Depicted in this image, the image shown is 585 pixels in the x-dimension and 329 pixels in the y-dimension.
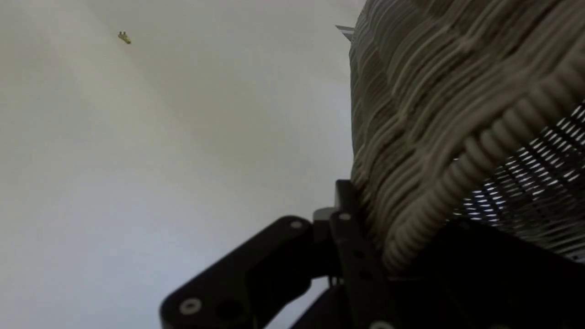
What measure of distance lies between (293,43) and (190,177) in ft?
2.82

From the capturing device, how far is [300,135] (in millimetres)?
943

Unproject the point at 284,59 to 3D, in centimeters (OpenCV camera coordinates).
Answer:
(-3.3, -37.9, 119.1)

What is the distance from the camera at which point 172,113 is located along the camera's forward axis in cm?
73.2

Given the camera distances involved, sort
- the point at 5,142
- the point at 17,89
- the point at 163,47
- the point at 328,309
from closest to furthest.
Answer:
the point at 328,309 → the point at 5,142 → the point at 17,89 → the point at 163,47

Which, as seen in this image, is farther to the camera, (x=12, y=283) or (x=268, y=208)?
(x=268, y=208)

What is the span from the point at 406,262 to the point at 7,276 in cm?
49.7

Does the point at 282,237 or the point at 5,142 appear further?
the point at 5,142

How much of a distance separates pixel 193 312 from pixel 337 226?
0.06m

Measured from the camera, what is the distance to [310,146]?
933mm

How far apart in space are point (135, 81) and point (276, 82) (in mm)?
442

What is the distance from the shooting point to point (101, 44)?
29.27 inches

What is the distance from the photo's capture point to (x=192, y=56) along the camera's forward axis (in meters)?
0.90

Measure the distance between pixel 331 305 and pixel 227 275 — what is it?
2.9 cm

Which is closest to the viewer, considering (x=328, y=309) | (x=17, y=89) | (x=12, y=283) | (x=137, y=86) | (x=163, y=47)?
(x=328, y=309)

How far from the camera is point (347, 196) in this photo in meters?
0.15

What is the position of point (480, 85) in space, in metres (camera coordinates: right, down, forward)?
(0.048, -0.021, 0.087)

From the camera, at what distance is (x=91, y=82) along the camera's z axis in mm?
660

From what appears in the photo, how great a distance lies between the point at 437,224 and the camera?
0.10 m

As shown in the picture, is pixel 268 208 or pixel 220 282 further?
pixel 268 208

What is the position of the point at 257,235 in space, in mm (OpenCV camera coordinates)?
(-13, 23, 113)

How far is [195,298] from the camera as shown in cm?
8.5

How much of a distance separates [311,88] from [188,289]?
1.11 metres
